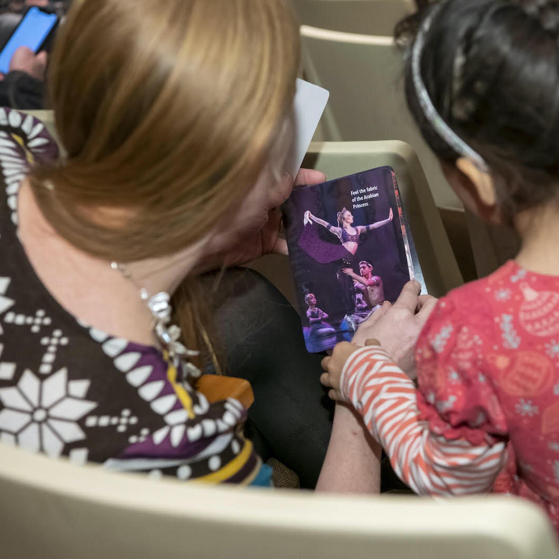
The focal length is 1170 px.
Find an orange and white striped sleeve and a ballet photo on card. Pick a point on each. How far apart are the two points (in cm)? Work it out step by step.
Orange and white striped sleeve: pixel (415, 433), depth ≈ 91.5 cm
Ballet photo on card: pixel (347, 252), depth ≈ 110.0 cm
Difference in the image plane ≈ 15.8 cm
Depth difference = 110.0 − 91.5 = 18.5 cm
Distance = √(difference in the image plane² + depth difference²) = √(15.8² + 18.5²) = 24.3 cm
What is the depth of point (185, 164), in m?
0.845
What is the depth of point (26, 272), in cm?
85.9
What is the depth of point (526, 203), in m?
0.856
